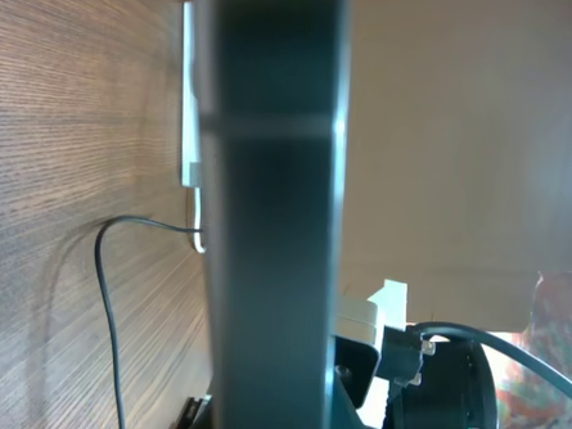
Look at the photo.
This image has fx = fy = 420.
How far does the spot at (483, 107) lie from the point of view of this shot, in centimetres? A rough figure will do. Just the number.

81

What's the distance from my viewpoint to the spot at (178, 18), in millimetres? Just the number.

430

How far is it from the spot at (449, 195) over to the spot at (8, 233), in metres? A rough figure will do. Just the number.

0.80

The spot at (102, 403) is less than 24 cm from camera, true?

no

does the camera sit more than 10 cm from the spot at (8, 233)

yes

